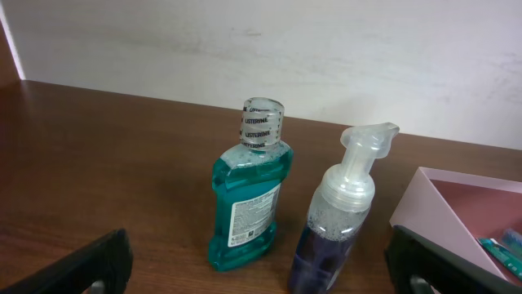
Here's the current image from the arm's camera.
With image x growing to the right, if the target is the teal mouthwash bottle at (250, 170) and the gripper is at the green packet at (497, 250), is the error (target x minus gripper x) positive or negative?
negative
If a line-scan sensor read this frame column by column starting from the right edge, which would it capture first, the teal mouthwash bottle at (250, 170) or the green packet at (497, 250)?
the green packet
